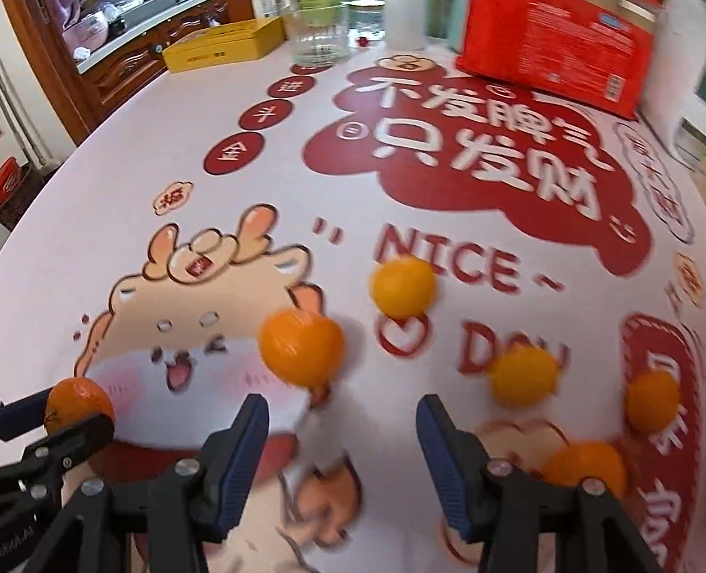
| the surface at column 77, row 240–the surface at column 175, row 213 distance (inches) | 5 |
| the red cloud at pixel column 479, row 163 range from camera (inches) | 10 |
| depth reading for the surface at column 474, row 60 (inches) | 13 |
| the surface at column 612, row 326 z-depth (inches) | 7 |
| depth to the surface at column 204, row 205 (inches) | 9 |
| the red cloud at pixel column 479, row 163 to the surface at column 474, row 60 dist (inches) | 8 |
